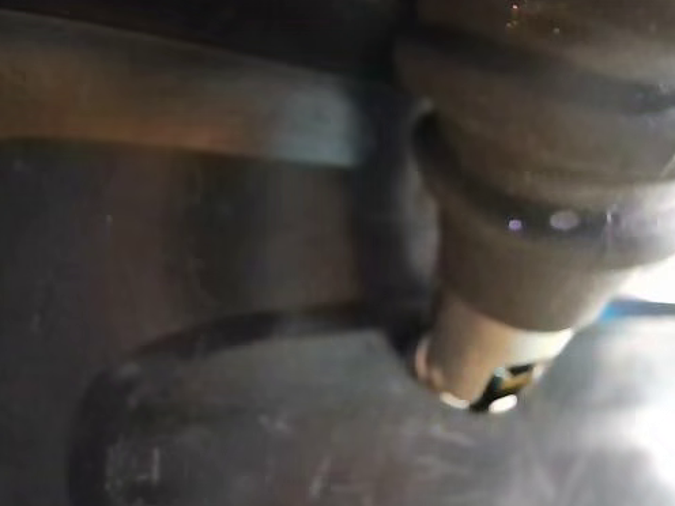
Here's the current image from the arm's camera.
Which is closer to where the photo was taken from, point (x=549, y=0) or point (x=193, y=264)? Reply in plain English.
Of point (x=549, y=0) and point (x=193, y=264), the camera is closer to point (x=549, y=0).

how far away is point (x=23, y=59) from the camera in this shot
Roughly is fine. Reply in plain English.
From the lens, point (x=23, y=59) is about 9 cm away.

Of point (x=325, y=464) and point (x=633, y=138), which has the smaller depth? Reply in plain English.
Between point (x=633, y=138) and point (x=325, y=464), the nearer to the camera turns out to be point (x=633, y=138).

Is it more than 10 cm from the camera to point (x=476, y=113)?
no

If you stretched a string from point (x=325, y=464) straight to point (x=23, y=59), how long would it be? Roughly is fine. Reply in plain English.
Point (x=325, y=464) and point (x=23, y=59) sit about 12 cm from each other.

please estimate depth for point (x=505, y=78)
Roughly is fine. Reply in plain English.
Along the camera's viewing axis, point (x=505, y=78) is 6 cm out.

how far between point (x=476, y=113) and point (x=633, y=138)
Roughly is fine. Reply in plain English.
The 3D distance between point (x=476, y=113) and point (x=633, y=138) comes to 2 cm.

